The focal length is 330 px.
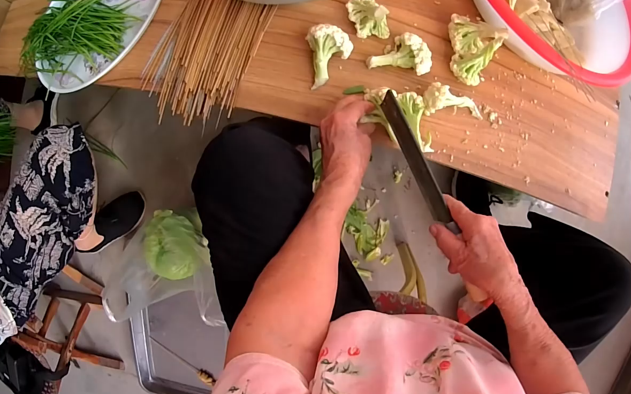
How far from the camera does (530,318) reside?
27.1cm

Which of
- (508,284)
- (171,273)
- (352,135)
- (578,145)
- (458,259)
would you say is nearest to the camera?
(508,284)

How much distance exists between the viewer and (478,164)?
44.9 centimetres

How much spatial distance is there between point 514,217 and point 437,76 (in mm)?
511

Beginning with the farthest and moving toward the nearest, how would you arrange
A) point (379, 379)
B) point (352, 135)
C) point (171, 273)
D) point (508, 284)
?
point (171, 273) > point (352, 135) > point (508, 284) > point (379, 379)

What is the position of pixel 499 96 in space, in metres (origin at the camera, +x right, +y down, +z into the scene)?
(0.284, -0.163, 0.440)

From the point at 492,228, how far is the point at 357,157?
170 mm

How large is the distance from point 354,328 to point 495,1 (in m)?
0.432

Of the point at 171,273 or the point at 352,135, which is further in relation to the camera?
the point at 171,273

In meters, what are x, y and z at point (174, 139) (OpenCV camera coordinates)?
(-0.361, -0.149, 0.779)

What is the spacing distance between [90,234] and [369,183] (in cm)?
70.1

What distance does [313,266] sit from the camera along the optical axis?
314 mm

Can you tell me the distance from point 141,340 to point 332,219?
2.668ft

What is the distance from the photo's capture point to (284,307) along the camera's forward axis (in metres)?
0.288

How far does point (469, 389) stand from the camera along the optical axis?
22.3 cm

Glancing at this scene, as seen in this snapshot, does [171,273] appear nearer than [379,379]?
No

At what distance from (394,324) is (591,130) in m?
0.503

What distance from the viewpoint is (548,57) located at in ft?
1.044

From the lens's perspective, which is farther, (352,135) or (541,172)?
(541,172)

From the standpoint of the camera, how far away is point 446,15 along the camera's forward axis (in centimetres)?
43.9

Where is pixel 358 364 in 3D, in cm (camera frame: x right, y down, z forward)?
(3.5, 14.6, 25.9)

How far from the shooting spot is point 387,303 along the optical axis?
1.564 feet

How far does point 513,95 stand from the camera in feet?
1.441
